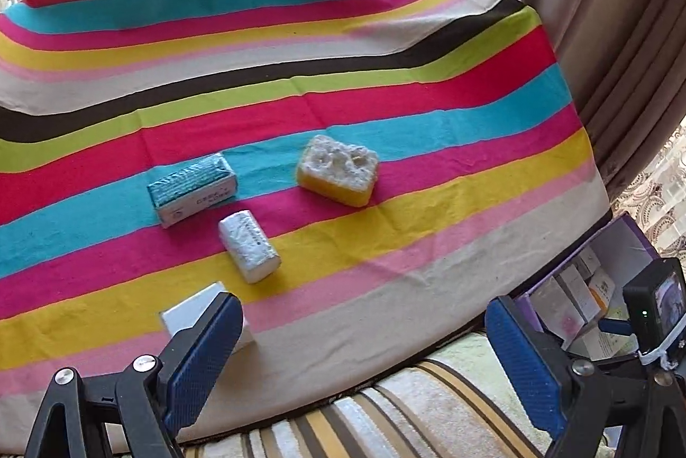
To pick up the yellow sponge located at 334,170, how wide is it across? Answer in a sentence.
Side to side, the width of the yellow sponge located at 334,170 is about 64 mm.
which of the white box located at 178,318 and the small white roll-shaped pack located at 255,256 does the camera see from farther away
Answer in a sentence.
Looking at the white box located at 178,318 and the small white roll-shaped pack located at 255,256, the one further back is the small white roll-shaped pack.
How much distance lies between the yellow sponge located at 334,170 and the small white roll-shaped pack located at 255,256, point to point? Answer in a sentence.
The segment joining the yellow sponge located at 334,170 and the small white roll-shaped pack located at 255,256 has a length of 97 mm.
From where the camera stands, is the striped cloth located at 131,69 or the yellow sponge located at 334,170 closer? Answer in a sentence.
Looking at the striped cloth located at 131,69 and the yellow sponge located at 334,170, what sits nearer the lens is the yellow sponge.
